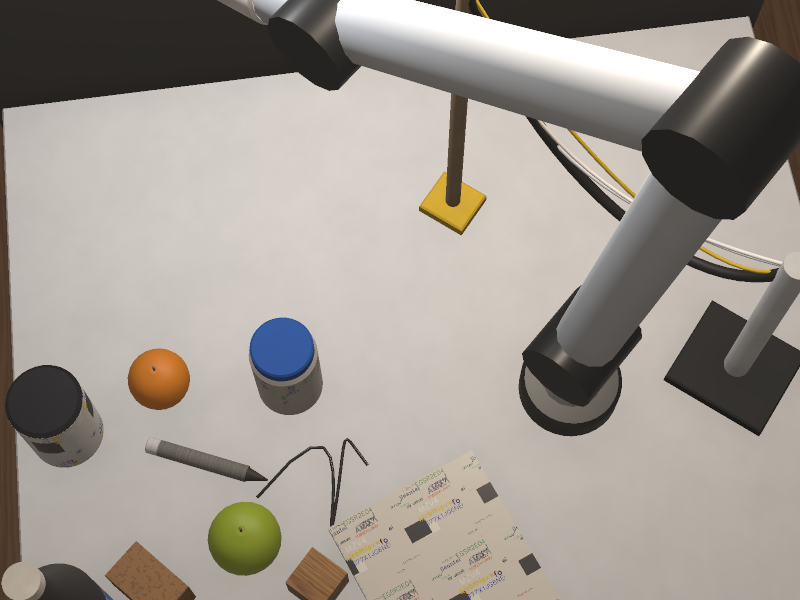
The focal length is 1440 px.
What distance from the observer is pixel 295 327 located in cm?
139.1

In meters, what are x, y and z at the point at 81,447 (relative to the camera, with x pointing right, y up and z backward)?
(-0.315, -0.146, -1.424)

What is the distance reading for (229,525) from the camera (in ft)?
4.501

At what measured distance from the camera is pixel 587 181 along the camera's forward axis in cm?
134.0

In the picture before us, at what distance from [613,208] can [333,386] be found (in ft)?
1.151

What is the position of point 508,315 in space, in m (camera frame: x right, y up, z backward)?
(0.115, -0.016, -1.520)

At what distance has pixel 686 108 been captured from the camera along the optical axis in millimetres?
882

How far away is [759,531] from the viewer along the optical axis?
143.1 cm

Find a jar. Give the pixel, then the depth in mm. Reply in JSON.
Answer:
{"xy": [286, 366], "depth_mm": 1376}

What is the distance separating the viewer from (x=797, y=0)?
256.8 centimetres

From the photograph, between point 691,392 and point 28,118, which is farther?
point 28,118

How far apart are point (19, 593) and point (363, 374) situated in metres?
0.485

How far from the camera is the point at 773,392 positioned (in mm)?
1471

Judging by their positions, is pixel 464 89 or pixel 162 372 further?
pixel 162 372

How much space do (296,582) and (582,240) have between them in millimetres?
481

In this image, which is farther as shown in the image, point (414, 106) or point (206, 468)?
point (414, 106)

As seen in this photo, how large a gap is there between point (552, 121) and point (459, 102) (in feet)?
1.168

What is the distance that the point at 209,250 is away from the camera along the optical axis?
155.1cm
